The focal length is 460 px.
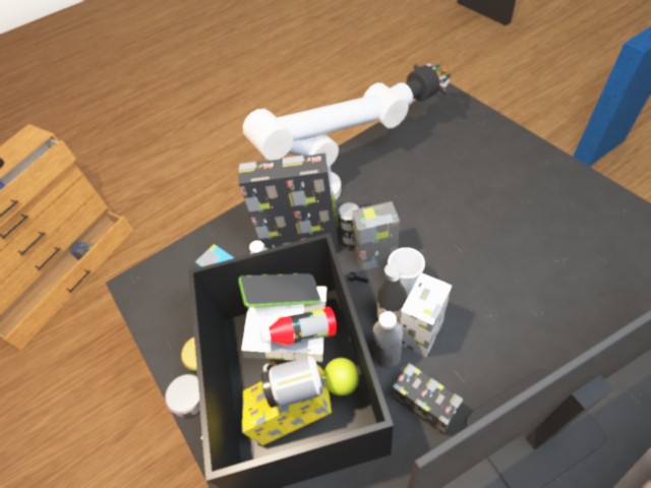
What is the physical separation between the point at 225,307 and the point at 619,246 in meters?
0.962

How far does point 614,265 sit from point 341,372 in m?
0.719

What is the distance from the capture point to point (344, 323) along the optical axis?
3.511 feet

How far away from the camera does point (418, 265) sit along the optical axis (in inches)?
41.65

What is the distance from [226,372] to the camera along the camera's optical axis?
99.3cm

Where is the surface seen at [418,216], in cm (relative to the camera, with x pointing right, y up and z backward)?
(25.1, 7.5, -123.6)

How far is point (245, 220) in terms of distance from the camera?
129.0 cm

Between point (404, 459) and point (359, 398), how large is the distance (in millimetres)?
145

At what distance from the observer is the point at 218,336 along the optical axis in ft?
3.309

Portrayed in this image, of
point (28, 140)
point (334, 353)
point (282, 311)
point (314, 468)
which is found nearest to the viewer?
point (314, 468)

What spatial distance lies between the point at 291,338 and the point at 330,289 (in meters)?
0.295

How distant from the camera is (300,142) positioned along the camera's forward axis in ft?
3.617

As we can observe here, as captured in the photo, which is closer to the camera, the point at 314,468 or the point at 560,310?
the point at 314,468

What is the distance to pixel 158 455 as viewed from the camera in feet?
6.016

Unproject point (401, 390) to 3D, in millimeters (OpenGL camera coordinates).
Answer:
(148, -287, -895)

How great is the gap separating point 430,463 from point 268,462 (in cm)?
34.9

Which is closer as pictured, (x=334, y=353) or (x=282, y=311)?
(x=282, y=311)

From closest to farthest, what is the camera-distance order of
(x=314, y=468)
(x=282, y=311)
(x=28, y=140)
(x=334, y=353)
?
(x=314, y=468) → (x=282, y=311) → (x=334, y=353) → (x=28, y=140)

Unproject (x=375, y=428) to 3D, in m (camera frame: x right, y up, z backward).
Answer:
(0.079, -0.290, -0.722)

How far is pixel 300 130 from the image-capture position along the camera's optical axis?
3.516ft

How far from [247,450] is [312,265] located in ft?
1.320

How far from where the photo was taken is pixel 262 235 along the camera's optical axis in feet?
3.623
